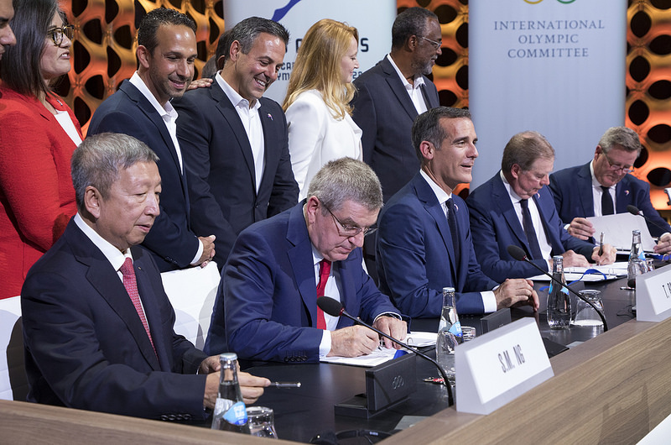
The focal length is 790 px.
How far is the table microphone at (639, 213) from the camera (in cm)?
395.9
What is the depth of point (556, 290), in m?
2.40
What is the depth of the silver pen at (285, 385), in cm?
165.6
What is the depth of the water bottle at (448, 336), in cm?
195.5
